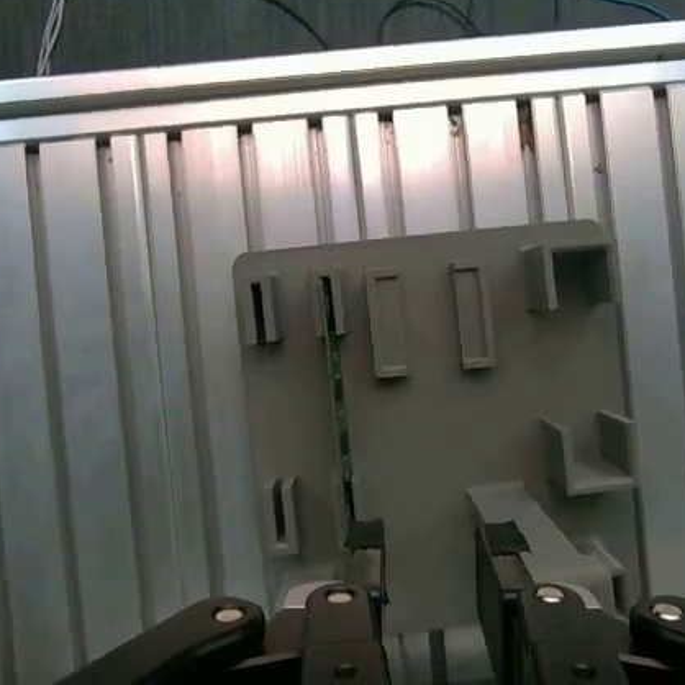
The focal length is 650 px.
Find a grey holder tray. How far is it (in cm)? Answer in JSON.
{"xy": [426, 423], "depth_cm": 35.8}
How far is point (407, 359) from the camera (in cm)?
35.1
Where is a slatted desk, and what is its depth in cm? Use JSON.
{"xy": [68, 392], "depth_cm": 35.9}
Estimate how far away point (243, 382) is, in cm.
36.1
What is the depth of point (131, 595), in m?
0.357
